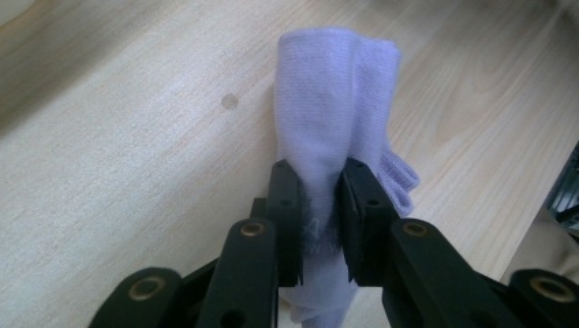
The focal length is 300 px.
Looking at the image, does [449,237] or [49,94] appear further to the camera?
[449,237]

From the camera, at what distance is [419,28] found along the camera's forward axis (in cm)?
14.6

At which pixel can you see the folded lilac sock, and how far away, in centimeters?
(333, 103), 7.7 centimeters

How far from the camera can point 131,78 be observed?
0.346ft

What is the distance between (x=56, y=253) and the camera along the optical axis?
0.310ft

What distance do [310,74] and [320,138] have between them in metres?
0.017

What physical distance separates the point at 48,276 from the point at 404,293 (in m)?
0.106

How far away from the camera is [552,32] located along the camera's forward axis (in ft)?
0.575

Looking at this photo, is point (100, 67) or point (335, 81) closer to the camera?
point (335, 81)

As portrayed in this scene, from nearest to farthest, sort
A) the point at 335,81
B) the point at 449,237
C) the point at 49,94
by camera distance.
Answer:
the point at 335,81 → the point at 49,94 → the point at 449,237

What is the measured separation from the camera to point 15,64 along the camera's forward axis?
96 mm

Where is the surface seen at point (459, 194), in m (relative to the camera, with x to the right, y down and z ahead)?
(0.083, 0.015, 0.144)

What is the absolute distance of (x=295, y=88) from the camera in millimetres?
80

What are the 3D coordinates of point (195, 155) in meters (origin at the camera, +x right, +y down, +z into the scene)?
(-0.035, -0.003, 0.110)

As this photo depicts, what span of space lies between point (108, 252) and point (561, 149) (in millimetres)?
230

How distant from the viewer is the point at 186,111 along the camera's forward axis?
110 mm

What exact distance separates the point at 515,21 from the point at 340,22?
112mm

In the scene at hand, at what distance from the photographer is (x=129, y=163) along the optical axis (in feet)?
0.338
